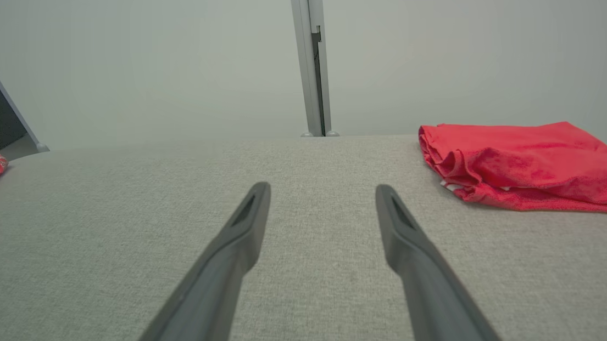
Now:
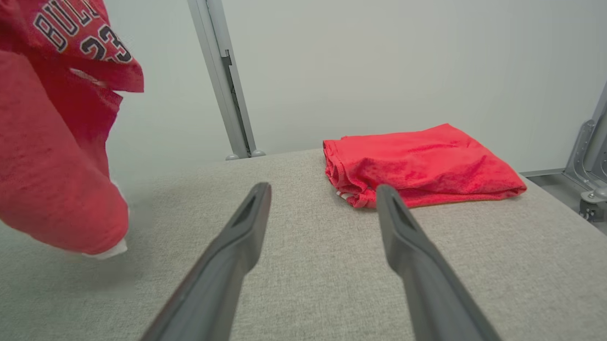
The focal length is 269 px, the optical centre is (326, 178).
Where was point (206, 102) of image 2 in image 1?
[290, 78]
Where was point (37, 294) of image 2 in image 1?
[150, 238]
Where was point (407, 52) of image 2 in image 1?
[513, 39]
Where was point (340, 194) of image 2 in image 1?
[445, 184]
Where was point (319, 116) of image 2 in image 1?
[401, 101]
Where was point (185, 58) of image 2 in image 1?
[277, 32]
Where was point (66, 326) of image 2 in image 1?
[179, 273]
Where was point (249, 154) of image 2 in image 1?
[323, 134]
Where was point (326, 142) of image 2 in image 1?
[424, 128]
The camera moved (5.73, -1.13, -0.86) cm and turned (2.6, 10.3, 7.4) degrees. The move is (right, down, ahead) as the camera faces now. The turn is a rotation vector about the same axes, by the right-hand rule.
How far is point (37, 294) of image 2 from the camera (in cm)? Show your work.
Same point in image 1: (150, 238)
Lens distortion: too large to triangulate
Depth ≈ 22.4 cm
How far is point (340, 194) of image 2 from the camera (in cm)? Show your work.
Same point in image 1: (445, 184)
Lens distortion: small
Corrected for the turn = (445, 184) rotated by (-2.6, -10.3, -7.4) degrees = (392, 184)
Parallax in x = 392 − 340 = 52 px
Pixels from centre = 392 − 326 = 66 px
Depth = (focal length × move right − pixels from centre × move ahead) ÷ parallax = (269 × 5.73 − 66 × (-0.86)) ÷ 52 = (1541.37 − (-56.76)) ÷ 52 = 1598.13 ÷ 52 = 30.7 cm
